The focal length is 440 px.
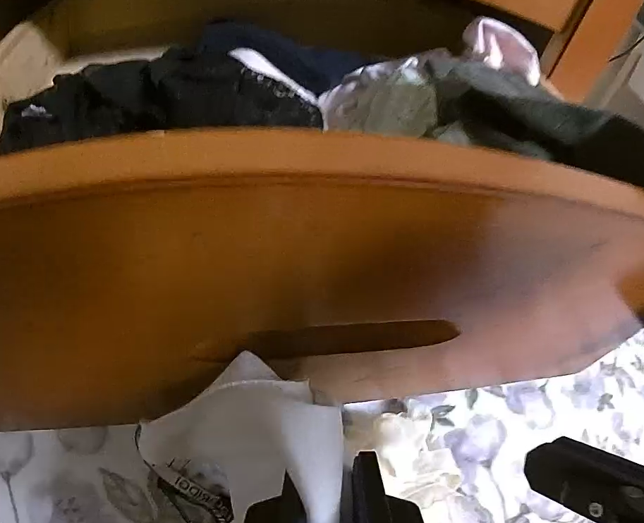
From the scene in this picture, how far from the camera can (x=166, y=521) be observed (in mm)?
252

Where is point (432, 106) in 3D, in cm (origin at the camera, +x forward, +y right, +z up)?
(22.3, 5.9, 8.7)

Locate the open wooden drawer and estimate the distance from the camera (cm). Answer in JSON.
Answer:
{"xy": [257, 259], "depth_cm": 10.5}

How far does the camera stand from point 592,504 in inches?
3.86

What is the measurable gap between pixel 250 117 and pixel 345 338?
0.119m

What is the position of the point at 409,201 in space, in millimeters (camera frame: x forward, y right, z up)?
(98, 20, 14)

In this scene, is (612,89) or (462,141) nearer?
(462,141)

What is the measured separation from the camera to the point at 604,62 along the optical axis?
26.2 cm

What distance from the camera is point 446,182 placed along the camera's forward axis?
96 mm

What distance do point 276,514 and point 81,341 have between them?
80mm

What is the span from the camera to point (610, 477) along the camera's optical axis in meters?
0.101

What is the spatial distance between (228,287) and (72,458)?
262mm

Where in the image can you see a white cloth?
(299, 435)

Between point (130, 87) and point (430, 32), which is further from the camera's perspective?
point (430, 32)

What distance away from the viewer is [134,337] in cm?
12.2

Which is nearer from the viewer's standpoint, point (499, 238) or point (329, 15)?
point (499, 238)

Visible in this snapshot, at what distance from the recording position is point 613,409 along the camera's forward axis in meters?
0.379

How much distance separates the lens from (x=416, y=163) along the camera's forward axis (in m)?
0.096

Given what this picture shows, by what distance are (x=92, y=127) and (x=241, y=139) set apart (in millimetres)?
172
